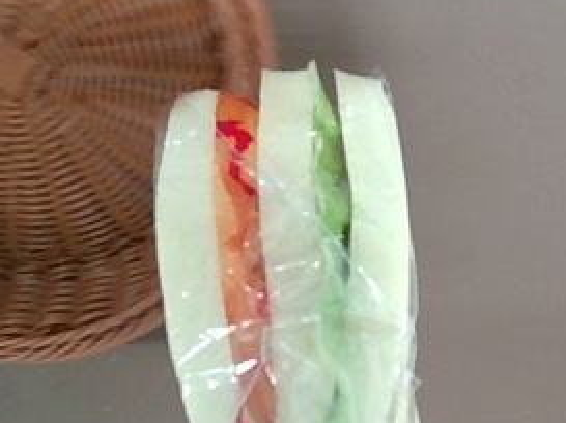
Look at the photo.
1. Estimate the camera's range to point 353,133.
Its depth is about 5.4 inches.
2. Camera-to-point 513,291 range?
17.3 inches or so.
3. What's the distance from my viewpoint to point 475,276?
Looks like 17.3 inches.
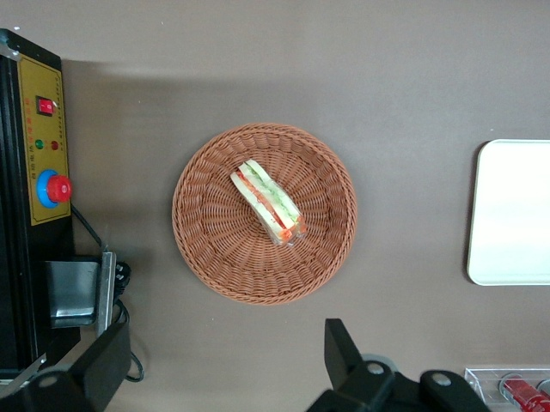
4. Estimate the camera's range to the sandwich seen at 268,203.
Its depth is about 18.8 inches.
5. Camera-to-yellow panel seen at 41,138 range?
18.7 inches or so.
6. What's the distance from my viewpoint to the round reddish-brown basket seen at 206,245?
Looks like 22.4 inches.
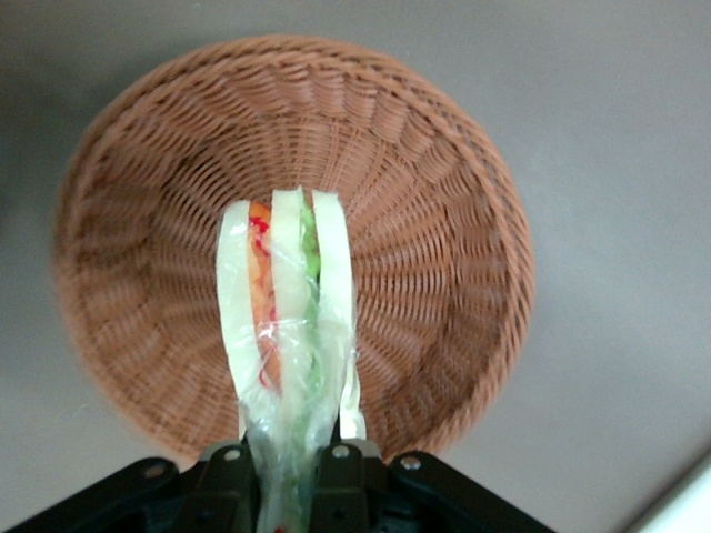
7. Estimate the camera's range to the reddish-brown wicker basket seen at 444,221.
Its depth is about 11.5 inches.
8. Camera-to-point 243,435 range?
4.9 inches or so.
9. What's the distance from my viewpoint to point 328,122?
Looks like 10.7 inches.
